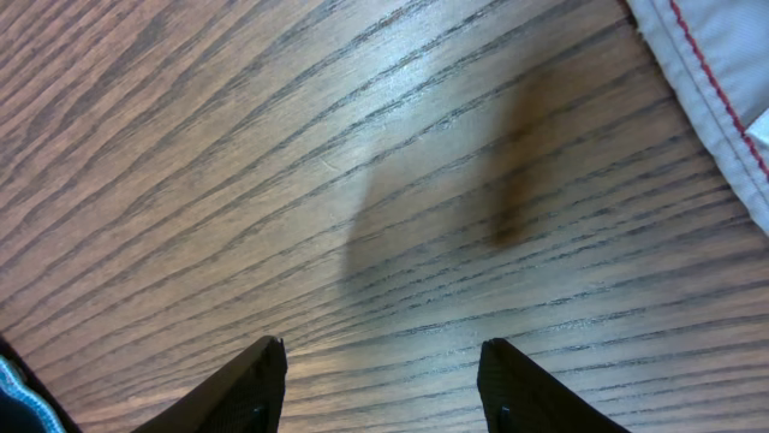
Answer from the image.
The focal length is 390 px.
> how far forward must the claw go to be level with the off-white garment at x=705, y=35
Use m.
0.019 meters
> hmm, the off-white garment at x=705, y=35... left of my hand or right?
right
